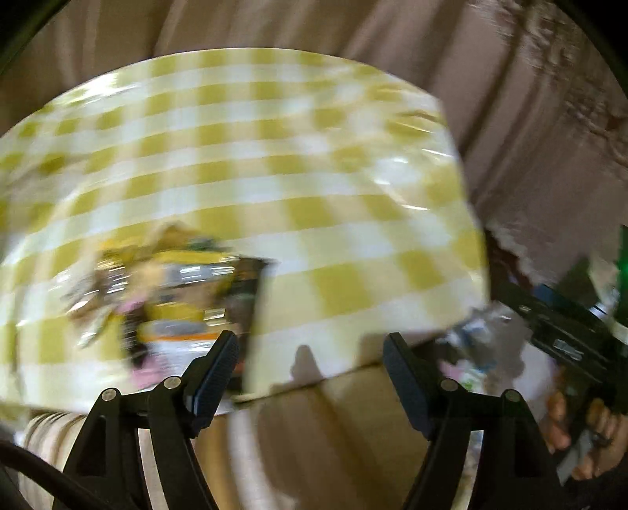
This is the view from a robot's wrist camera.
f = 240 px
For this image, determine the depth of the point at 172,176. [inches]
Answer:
11.6 inches
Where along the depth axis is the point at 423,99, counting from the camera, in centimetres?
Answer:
29.5 centimetres
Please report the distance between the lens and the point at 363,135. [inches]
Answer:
14.3 inches
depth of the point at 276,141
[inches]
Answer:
14.9 inches
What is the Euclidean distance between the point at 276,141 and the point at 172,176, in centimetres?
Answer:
18.8 centimetres
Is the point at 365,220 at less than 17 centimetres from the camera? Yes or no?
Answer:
no
